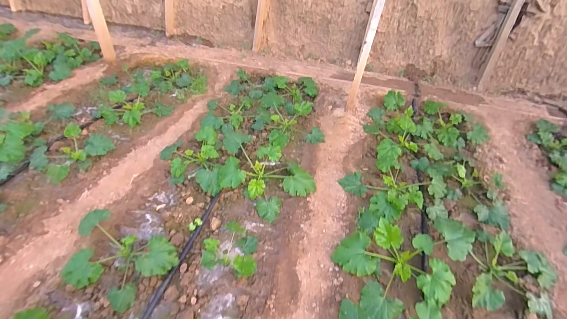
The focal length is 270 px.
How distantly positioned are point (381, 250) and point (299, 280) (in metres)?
0.606

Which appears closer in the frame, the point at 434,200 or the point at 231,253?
the point at 231,253

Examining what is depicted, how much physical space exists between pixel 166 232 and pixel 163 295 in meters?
0.440

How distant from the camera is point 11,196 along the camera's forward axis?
1.982 m

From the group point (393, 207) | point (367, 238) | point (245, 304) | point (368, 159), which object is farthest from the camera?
point (368, 159)

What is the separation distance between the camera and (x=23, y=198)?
6.489ft

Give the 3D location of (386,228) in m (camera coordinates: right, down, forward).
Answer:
(0.656, 0.444, 1.746)

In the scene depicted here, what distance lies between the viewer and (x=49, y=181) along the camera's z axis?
213.5 centimetres

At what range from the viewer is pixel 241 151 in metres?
2.450

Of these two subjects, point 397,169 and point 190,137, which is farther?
point 190,137

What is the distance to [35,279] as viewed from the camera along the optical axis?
62.80 inches

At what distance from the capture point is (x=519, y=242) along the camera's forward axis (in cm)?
206.4

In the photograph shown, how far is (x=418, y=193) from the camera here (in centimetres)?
214.7

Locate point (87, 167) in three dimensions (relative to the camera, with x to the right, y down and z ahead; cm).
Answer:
(-162.6, 6.7, 226.8)

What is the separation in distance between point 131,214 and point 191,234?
1.639ft

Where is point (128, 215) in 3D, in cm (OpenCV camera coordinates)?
(-113.2, 40.6, 198.8)

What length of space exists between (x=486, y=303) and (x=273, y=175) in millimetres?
1666

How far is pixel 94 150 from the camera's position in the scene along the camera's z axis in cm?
228.3

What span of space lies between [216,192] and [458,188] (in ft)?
6.827

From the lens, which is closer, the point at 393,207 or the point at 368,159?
the point at 393,207

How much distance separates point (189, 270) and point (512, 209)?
2.558 meters

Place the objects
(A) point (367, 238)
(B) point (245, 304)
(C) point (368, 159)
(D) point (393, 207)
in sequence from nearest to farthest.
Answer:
(B) point (245, 304)
(A) point (367, 238)
(D) point (393, 207)
(C) point (368, 159)

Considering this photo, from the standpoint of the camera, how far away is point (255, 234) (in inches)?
74.88
